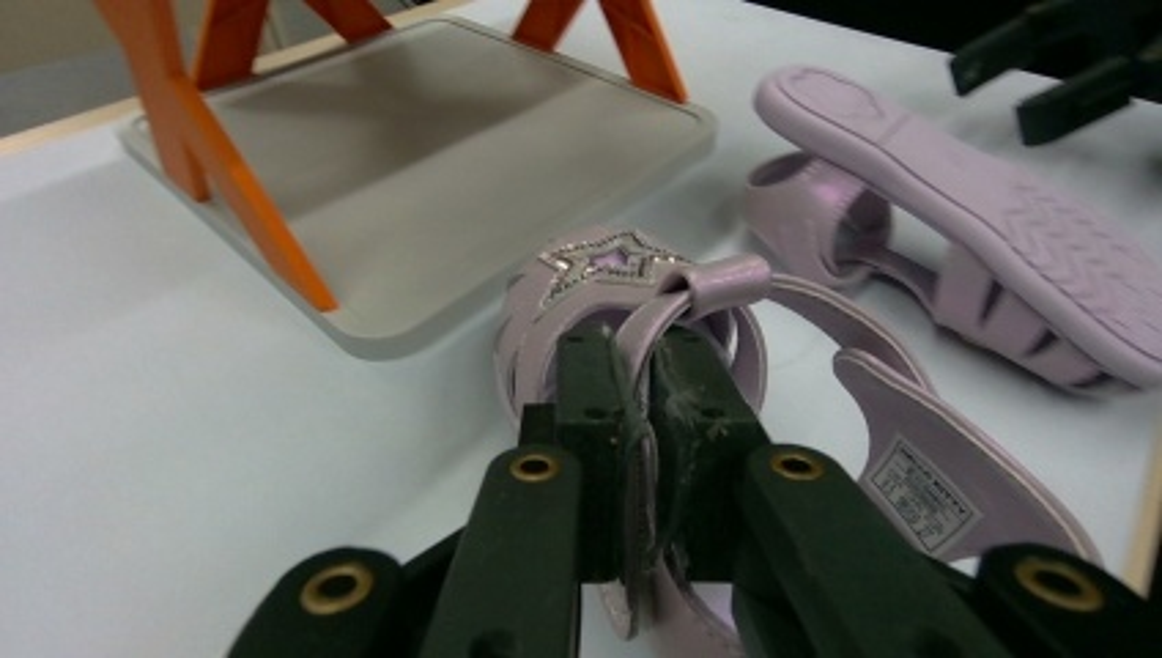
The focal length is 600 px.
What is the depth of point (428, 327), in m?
0.23
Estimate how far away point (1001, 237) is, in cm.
20.2
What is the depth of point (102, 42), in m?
1.29
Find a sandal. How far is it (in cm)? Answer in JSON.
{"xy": [1042, 289], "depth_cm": 19.4}
